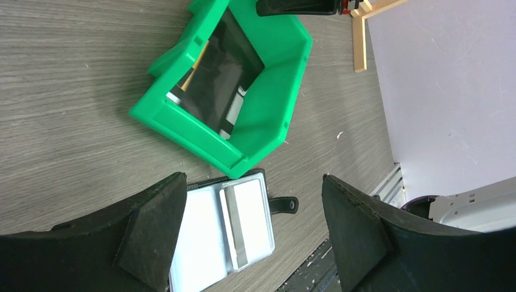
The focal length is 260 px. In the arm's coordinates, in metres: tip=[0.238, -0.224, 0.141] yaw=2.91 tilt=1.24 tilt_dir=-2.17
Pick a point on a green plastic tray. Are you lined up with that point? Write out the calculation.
Green plastic tray: at (280, 39)
Going straight down, the gripper lands at: (152, 188)
Offset right in the image ≈ 0.115 m
Offset up in the image ≈ 0.181 m
Image right, in the arm's axes = (cos(yaw), sin(yaw)) = (cos(2.91), sin(2.91)) = (-0.973, 0.230)
Image up, in the arm's axes = (-sin(yaw), cos(yaw)) = (-0.230, -0.973)
Move = offset right × image right + offset up × image up = 0.115 × (-0.973, 0.230) + 0.181 × (-0.230, -0.973) = (-0.154, -0.150) m
Target = tip + move = (0.238, -0.224) + (-0.154, -0.150) = (0.084, -0.374) m
Distance to move = √((-0.154)² + (-0.150)²) = 0.215 m
Lined up (within 0.02 m)? 0.215 ≥ 0.02, so no
